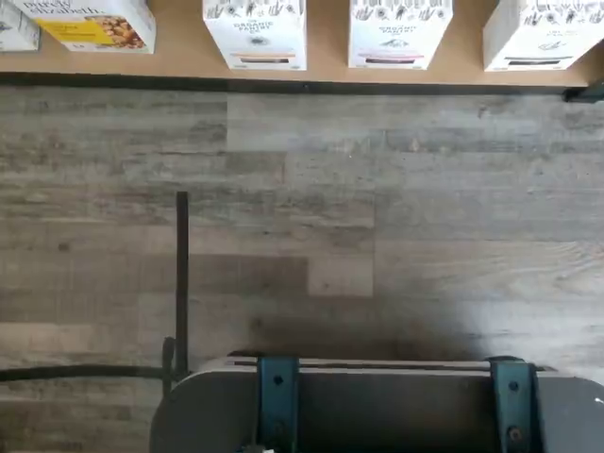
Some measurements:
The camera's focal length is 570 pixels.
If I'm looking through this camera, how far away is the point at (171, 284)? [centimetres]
94 centimetres
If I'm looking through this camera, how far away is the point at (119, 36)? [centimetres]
81 centimetres
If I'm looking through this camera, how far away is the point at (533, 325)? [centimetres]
90 centimetres
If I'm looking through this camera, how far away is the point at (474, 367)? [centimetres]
60 centimetres
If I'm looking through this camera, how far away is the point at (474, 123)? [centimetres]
93 centimetres
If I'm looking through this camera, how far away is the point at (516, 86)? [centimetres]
87 centimetres
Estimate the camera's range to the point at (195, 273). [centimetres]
93 centimetres
